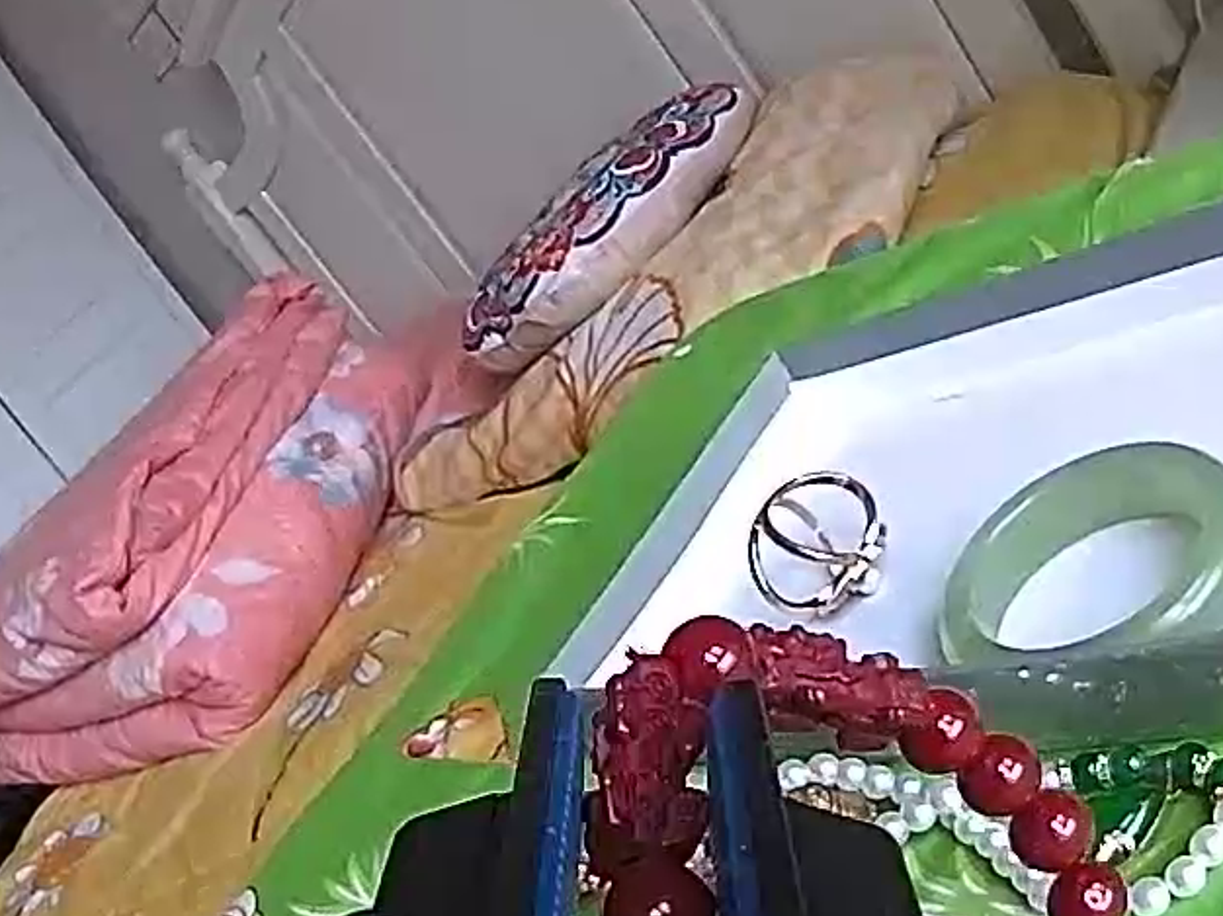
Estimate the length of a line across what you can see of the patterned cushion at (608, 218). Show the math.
Actual span ≈ 36.7 cm
Endpoints: (472, 354), (740, 87)
Apparent span = √((740 − 472)² + (354 − 87)²) = 378 px
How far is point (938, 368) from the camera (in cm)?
39.9
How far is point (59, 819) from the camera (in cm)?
121.6
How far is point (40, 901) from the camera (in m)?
1.036
